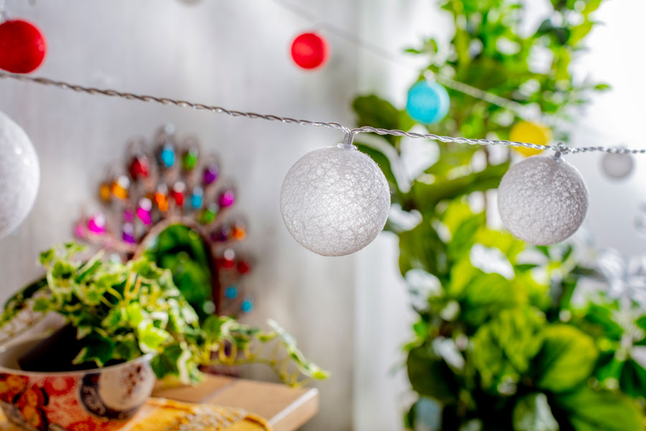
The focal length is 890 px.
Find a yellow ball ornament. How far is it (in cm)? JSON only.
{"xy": [530, 136], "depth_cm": 120.5}
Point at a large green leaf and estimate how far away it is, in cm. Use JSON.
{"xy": [455, 187], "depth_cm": 127.9}
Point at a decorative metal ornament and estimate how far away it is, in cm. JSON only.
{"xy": [175, 220], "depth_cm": 111.9}
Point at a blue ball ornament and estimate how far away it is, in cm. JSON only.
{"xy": [428, 102], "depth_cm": 113.6}
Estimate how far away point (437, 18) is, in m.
1.707
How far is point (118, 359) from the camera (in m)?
0.871
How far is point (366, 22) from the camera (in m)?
1.547
